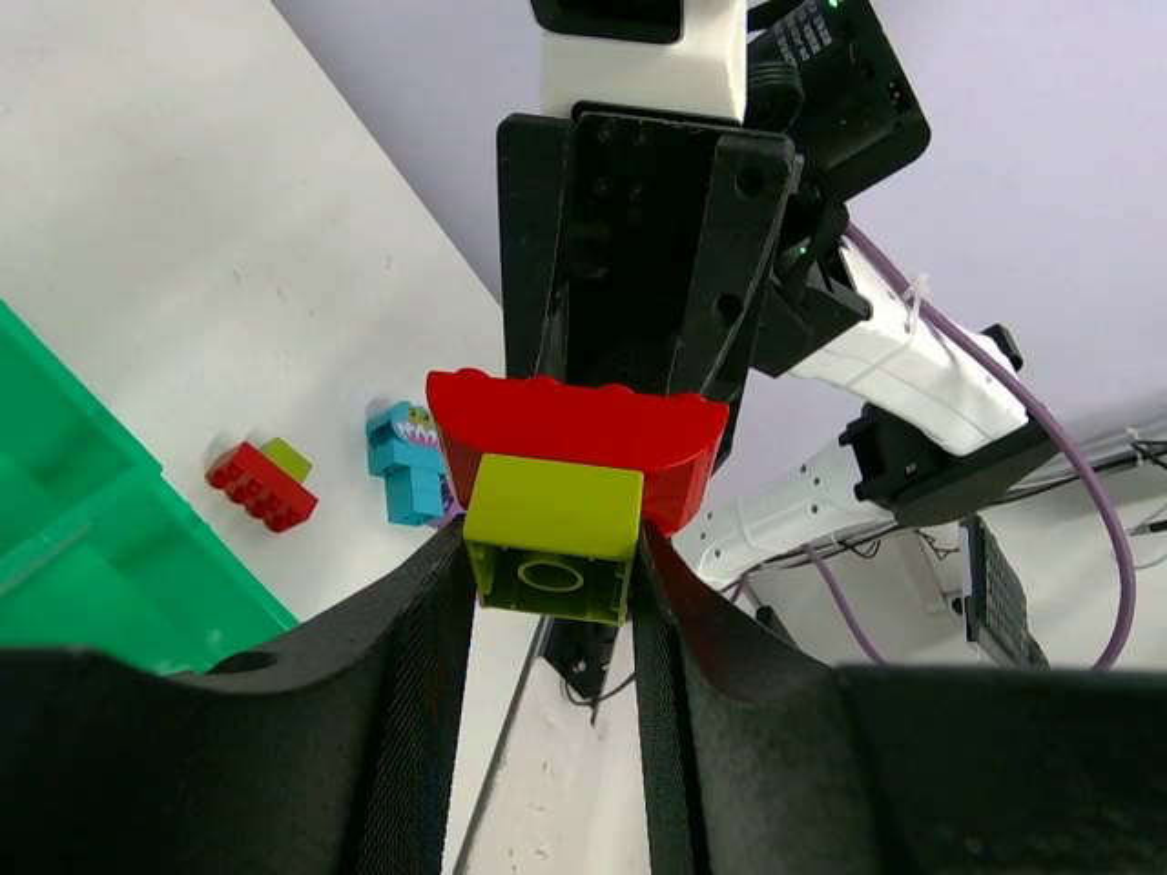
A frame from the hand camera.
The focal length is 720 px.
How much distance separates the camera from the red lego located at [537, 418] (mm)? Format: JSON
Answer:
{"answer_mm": 143}
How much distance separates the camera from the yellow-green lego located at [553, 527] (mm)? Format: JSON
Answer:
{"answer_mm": 129}
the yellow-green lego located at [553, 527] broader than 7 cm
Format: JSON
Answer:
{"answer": false}
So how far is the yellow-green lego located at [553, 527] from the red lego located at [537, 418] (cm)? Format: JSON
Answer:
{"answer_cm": 2.5}
